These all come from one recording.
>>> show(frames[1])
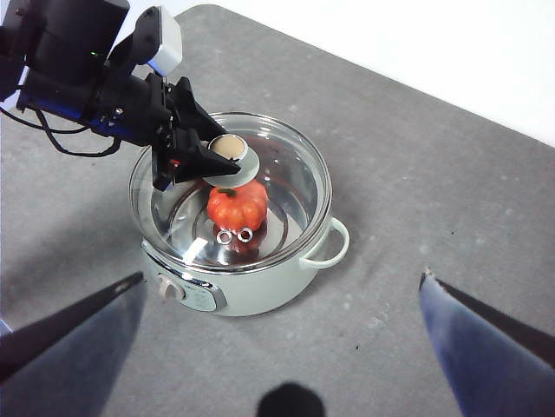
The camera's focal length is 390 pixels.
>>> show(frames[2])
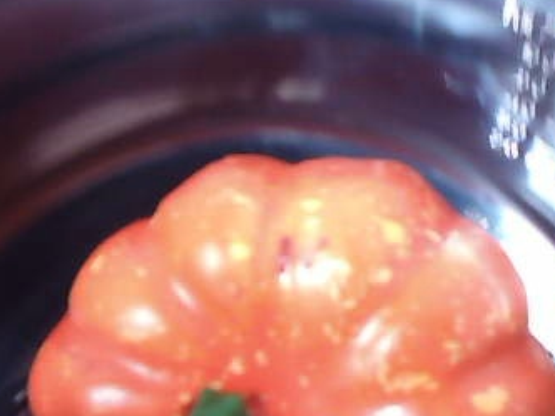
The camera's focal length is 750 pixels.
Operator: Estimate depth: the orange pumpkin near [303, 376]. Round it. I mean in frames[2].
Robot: about 4 inches
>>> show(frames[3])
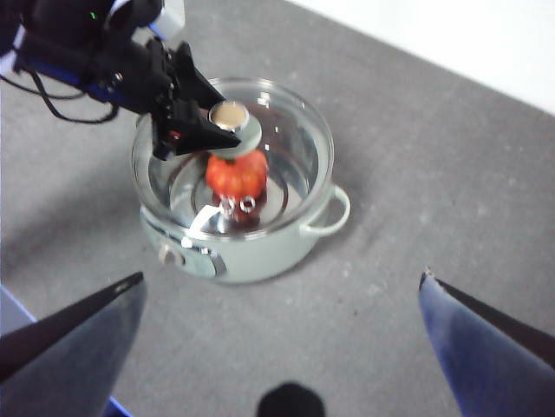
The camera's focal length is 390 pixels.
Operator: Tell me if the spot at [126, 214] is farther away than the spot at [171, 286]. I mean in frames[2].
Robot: yep
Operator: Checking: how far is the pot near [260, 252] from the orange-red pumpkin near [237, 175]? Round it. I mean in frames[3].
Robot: about 4 inches
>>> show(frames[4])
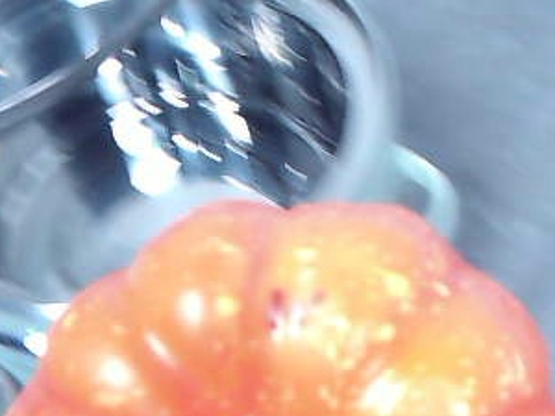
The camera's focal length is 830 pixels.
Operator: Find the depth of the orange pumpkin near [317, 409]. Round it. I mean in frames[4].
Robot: about 3 inches
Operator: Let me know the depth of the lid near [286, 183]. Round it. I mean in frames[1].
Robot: about 22 inches
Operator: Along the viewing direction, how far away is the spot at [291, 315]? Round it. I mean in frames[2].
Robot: about 4 inches
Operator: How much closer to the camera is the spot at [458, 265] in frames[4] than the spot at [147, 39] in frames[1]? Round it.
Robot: 9 inches
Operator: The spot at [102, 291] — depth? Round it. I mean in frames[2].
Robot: about 4 inches
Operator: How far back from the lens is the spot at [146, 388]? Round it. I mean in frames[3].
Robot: about 18 inches
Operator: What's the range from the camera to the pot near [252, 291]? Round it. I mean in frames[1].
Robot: about 17 inches
